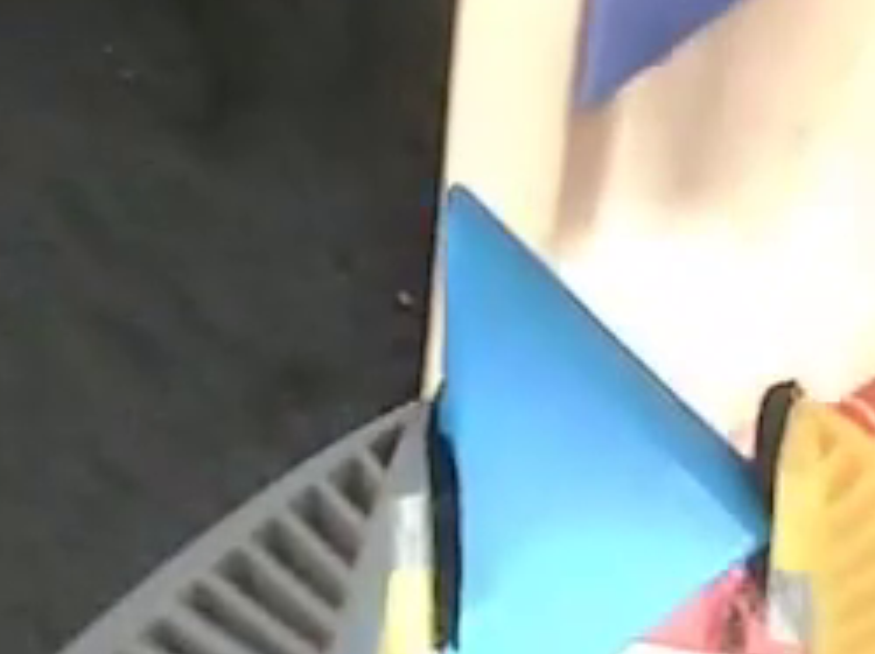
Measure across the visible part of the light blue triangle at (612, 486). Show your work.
Real size ≈ 2.4 cm
Edge pixels: (435, 486), (761, 486)
Size in the image = 761 - 435 = 326 px
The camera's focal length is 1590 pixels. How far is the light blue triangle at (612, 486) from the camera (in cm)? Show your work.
Depth = focal length × real size / size in the image = 1590 × 2.4 / 326 = 11.7 cm
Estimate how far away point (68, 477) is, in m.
0.155
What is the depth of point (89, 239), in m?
0.144
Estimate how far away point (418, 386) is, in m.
0.149
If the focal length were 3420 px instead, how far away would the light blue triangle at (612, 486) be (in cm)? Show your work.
Depth = focal length × real size / size in the image = 3420 × 2.4 / 326 = 25.2 cm
